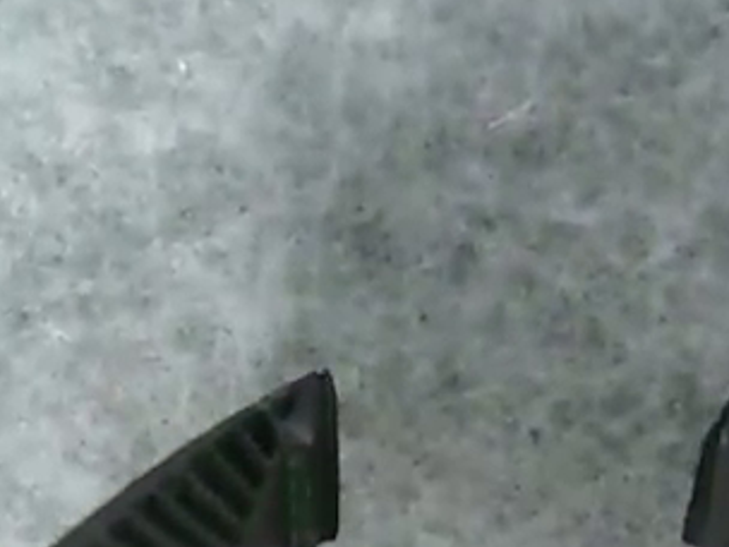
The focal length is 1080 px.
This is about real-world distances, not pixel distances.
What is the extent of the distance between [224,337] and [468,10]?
4.7cm

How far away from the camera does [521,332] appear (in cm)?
12.5

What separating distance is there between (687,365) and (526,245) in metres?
0.023

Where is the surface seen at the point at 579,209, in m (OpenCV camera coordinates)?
(0.024, -0.007, 0.122)

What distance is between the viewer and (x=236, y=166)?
12.5 cm

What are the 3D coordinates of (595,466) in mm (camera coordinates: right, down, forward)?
(27, 23, 127)

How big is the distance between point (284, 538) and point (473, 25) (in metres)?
0.059

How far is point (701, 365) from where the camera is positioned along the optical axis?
0.406 feet

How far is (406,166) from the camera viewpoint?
0.123m

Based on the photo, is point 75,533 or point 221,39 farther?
point 221,39

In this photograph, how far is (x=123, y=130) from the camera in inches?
4.98

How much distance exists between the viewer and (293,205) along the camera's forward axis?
0.125m

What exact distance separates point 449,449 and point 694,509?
0.094ft

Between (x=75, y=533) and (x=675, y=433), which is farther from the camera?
(x=675, y=433)

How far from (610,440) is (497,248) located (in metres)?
0.026

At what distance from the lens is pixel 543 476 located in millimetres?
128

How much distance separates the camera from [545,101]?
4.74 inches

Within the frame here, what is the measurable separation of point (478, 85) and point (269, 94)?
0.024 m

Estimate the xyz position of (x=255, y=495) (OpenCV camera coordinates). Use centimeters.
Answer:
(-1.1, 2.2, 10.7)

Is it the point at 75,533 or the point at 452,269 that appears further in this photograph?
the point at 452,269

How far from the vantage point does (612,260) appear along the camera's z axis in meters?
0.123
